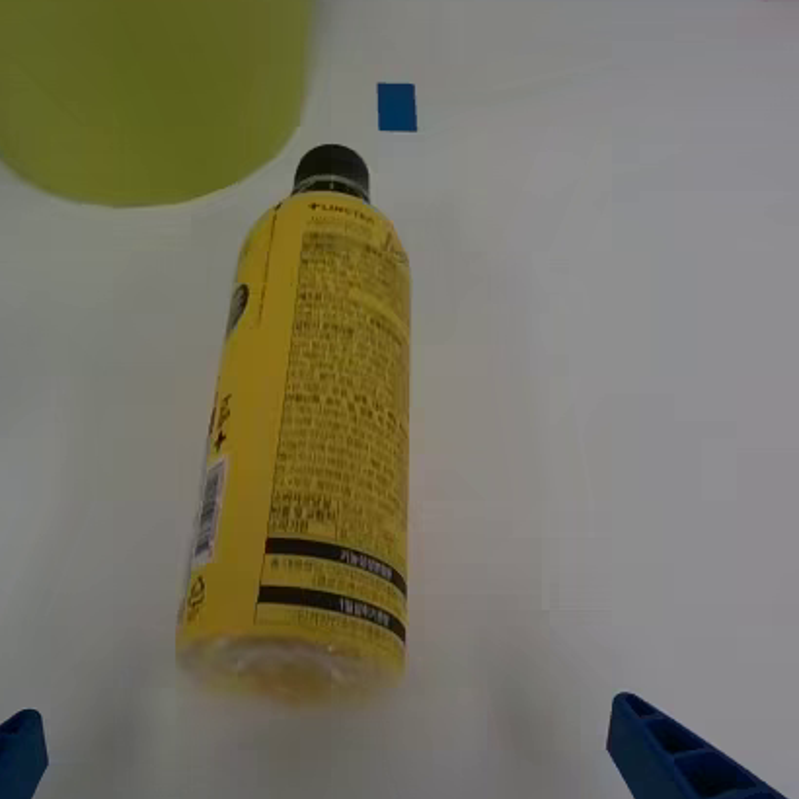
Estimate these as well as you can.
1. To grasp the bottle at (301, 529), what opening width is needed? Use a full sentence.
The bottle at (301, 529) is roughly 2.3 in across.
